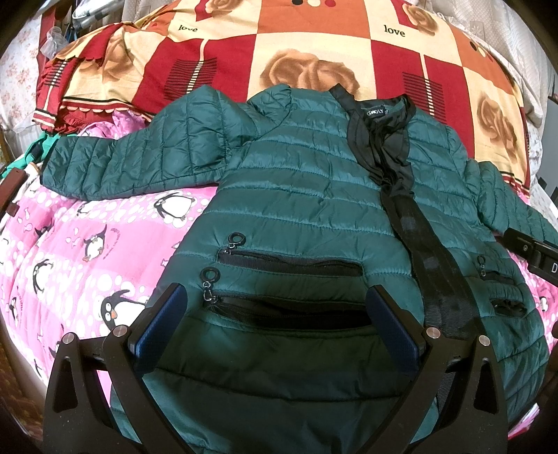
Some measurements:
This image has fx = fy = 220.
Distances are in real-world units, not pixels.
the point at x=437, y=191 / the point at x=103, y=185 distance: 544mm
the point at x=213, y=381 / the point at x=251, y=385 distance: 21mm
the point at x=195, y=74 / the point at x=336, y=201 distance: 439mm
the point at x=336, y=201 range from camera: 221mm
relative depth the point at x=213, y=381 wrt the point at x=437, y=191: -189mm
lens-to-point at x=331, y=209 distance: 211mm
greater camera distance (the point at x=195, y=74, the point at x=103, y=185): The point at x=195, y=74
